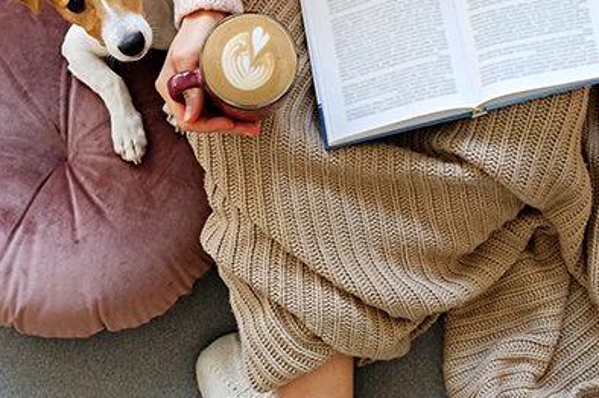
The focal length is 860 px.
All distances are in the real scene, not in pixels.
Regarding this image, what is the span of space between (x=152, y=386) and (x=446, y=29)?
30.3 inches

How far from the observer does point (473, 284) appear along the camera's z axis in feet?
4.16

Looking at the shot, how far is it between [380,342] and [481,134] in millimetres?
334

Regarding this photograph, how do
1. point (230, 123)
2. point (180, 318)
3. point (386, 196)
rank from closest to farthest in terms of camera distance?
point (230, 123) → point (386, 196) → point (180, 318)

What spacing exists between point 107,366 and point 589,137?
874 millimetres

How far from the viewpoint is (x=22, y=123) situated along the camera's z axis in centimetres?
135

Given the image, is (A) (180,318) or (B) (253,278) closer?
(B) (253,278)

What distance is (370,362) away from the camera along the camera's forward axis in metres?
1.39

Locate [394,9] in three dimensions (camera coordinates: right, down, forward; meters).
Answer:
(0.13, -0.26, 1.17)

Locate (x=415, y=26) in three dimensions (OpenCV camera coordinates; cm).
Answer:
(16, -23, 116)

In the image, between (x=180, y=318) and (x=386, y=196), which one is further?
(x=180, y=318)

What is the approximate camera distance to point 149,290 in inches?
52.4

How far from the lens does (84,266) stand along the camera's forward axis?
132 centimetres

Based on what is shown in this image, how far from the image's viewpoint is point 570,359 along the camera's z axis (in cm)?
132

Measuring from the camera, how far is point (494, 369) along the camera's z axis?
1.30 metres

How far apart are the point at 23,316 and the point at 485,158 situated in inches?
28.9

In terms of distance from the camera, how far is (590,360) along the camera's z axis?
131 centimetres

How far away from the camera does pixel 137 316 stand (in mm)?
1361

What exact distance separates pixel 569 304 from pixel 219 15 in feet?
2.31

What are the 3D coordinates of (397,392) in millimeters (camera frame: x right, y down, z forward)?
(162, 320, 1425)

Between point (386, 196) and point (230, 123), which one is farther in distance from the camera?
point (386, 196)

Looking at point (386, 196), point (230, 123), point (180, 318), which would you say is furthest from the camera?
point (180, 318)

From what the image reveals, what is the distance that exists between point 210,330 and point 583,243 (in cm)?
63
